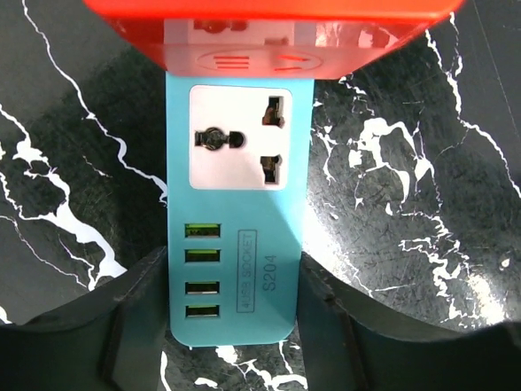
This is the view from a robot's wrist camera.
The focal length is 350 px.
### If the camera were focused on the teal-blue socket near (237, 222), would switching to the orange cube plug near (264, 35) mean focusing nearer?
yes

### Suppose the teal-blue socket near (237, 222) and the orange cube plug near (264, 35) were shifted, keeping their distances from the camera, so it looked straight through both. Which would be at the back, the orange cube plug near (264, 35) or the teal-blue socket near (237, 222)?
the teal-blue socket

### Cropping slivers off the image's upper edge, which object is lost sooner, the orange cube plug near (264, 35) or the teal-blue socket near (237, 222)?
the orange cube plug

